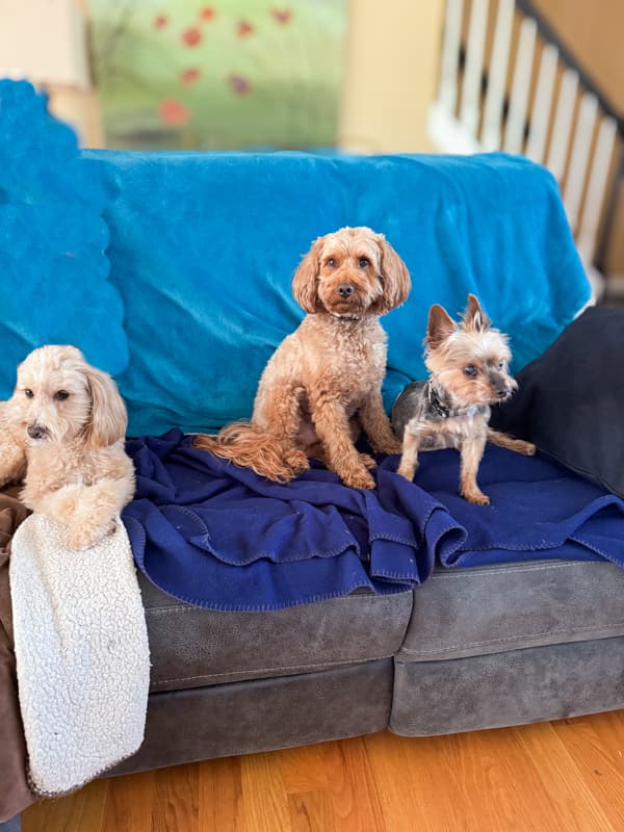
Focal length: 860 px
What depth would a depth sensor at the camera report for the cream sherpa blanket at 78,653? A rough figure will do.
1.4 m
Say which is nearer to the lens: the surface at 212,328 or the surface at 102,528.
The surface at 102,528
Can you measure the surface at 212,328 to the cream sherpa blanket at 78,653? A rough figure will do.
0.9 m
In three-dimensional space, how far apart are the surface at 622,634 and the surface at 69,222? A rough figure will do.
1.5 m
